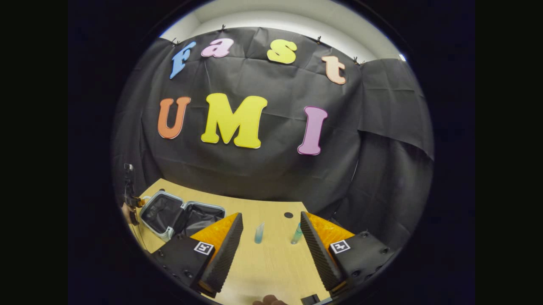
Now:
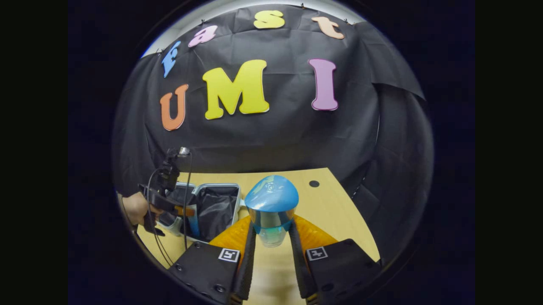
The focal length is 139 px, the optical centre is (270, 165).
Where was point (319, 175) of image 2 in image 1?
[293, 208]
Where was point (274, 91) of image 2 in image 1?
[268, 131]
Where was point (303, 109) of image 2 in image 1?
[289, 151]
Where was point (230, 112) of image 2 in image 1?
[225, 141]
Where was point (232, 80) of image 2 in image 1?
[233, 111]
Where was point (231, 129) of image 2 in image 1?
[223, 156]
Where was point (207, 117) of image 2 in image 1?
[202, 139]
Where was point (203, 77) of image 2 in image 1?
[207, 98]
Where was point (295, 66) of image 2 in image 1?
[291, 110]
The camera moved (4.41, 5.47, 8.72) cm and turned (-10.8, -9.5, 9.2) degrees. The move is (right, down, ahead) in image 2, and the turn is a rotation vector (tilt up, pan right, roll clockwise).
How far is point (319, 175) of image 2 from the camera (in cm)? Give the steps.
Match in image 1: (293, 208)
Lens distortion: too large to triangulate
Depth ≈ 79.3 cm
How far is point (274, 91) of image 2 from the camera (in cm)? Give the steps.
Match in image 1: (268, 131)
Lens distortion: too large to triangulate
Depth ≈ 62.3 cm
